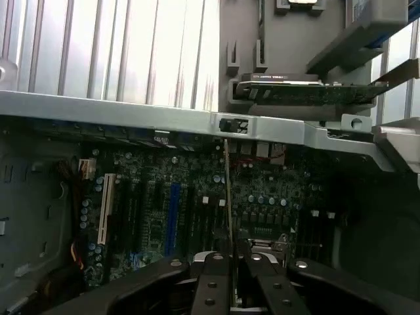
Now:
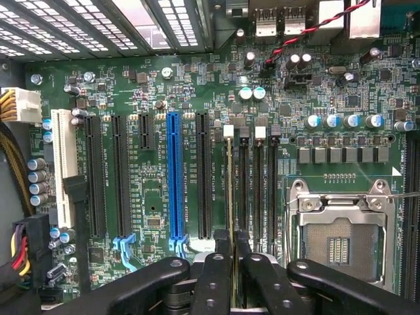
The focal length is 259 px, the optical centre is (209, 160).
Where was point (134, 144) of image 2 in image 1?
[149, 198]
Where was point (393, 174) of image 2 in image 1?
[291, 231]
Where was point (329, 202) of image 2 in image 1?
[256, 243]
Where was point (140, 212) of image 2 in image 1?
[146, 239]
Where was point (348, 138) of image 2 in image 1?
[269, 209]
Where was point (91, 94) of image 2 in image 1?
[127, 165]
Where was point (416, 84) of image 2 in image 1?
[306, 185]
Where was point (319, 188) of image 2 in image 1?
[251, 235]
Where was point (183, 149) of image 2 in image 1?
[178, 204]
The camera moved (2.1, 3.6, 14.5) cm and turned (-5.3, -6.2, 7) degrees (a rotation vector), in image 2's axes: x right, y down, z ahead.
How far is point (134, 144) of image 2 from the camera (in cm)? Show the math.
In image 1: (149, 198)
Lens distortion: small
Corrected for the turn = (149, 198) rotated by (5.3, 6.2, -7) degrees = (182, 178)
Disparity in x = 182 - 134 = 48 px
Pixels from centre = 182 - 209 = -27 px
Depth = (focal length * move right - pixels from centre * move ahead) / disparity = (259 * 2.1 - (-27) * 14.5) / 48 = (543.9 - (-391.5)) / 48 = 935.4 / 48 = 19.5 cm
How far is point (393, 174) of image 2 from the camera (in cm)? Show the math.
In image 1: (291, 231)
Lens distortion: small
Corrected for the turn = (291, 231) rotated by (5.3, 6.2, -7) degrees = (328, 196)
Disparity in x = 328 - 393 = -65 px
Pixels from centre = 328 - 209 = 119 px
Depth = (focal length * move right - pixels from centre * move ahead) / disparity = (259 * 2.1 - 119 * 14.5) / (-65) = (543.9 - 1725.5) / (-65) = -1181.6 / (-65) = 18.2 cm
